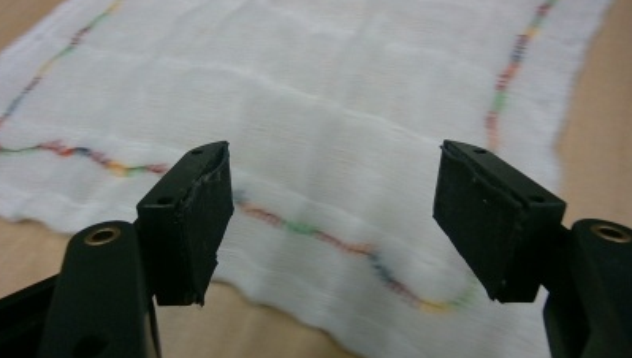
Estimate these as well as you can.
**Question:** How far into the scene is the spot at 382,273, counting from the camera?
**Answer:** 0.129 m.

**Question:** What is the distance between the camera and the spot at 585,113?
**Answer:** 0.160 m.

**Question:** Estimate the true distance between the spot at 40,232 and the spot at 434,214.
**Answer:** 0.150 m.

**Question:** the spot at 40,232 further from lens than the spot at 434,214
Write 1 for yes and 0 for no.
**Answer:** 1

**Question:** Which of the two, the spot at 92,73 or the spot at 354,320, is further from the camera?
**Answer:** The spot at 92,73.

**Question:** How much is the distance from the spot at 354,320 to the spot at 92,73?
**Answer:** 0.170 m.

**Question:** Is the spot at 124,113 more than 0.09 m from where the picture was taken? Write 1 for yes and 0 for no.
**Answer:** 1

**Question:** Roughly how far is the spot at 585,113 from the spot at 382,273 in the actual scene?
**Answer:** 0.125 m.

